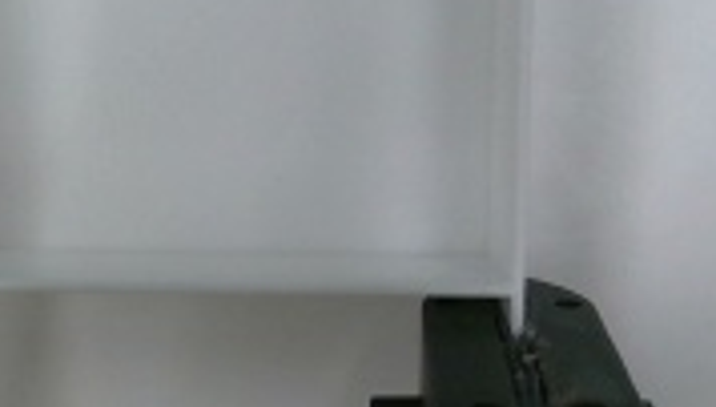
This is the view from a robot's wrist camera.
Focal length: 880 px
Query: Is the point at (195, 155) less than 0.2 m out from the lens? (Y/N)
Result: Y
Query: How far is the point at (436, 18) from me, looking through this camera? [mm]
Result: The point at (436, 18) lies at roughly 160 mm from the camera.
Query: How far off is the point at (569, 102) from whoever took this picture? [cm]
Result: From where the picture was taken, the point at (569, 102) is about 15.8 cm away.
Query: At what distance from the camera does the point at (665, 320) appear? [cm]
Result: The range from the camera to the point at (665, 320) is 15.8 cm.
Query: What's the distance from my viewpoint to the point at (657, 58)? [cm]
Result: From where the picture was taken, the point at (657, 58) is about 15.6 cm away.
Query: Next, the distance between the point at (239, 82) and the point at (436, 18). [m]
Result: Measured point to point, the point at (239, 82) and the point at (436, 18) are 0.038 m apart.
